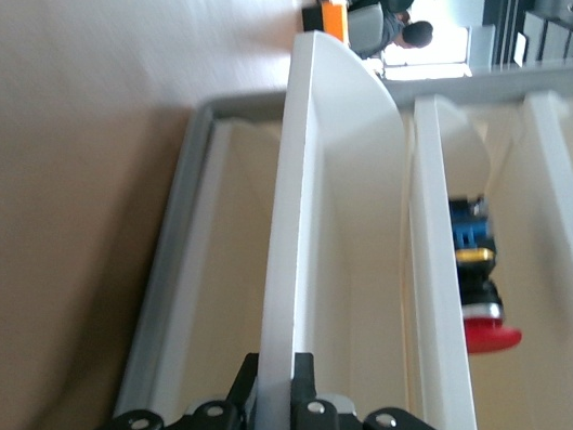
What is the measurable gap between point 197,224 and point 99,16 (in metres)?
0.116

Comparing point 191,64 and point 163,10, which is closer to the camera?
point 163,10

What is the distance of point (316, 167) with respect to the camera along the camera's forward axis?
0.845ft

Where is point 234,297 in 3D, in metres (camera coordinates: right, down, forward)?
(-0.035, 0.056, 0.284)

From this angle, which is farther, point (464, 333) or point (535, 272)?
point (535, 272)

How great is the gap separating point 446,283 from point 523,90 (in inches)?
5.58

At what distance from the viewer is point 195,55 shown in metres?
0.296

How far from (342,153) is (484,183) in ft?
0.385

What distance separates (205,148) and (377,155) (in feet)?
0.372

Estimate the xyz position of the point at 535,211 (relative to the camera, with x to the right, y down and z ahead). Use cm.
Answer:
(14.2, -0.2, 23.2)

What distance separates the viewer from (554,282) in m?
0.208

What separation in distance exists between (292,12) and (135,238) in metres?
0.505

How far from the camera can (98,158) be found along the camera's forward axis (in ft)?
0.639

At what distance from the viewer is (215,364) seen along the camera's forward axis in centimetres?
24.9

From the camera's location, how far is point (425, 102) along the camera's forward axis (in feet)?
0.842

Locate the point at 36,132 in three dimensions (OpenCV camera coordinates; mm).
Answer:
(-94, -31, 161)

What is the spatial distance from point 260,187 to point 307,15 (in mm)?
449

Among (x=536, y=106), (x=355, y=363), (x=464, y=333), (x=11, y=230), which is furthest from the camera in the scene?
(x=355, y=363)

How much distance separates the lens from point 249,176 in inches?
12.55

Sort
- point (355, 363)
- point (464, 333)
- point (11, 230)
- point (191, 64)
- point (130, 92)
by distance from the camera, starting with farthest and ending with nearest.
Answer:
1. point (355, 363)
2. point (191, 64)
3. point (130, 92)
4. point (464, 333)
5. point (11, 230)

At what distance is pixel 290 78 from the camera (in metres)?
0.204

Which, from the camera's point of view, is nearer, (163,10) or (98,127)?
(98,127)

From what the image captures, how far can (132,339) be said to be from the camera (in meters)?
0.219
